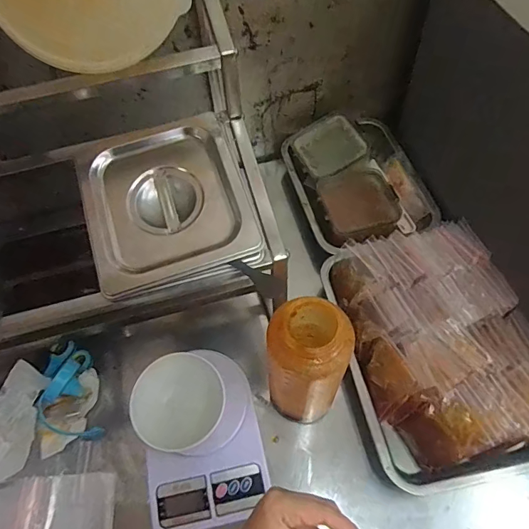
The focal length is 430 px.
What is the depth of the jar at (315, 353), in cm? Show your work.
Edges: (310, 297), (310, 423)
Physical size ≈ 13.5 cm
Size in pixels = 423 − 297 = 126 px
Distance from the camera = focal length × physical size ÷ size in pixels = 430 × 13.5 ÷ 126 = 46.1 cm
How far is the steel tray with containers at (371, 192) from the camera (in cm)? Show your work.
Edges: (330, 114), (382, 236)
Physical size ≈ 20.8 cm
Size in pixels = √((382 − 330)² + (236 − 114)²) = 133 px
Distance from the camera = focal length × physical size ÷ size in pixels = 430 × 20.8 ÷ 133 = 67.2 cm
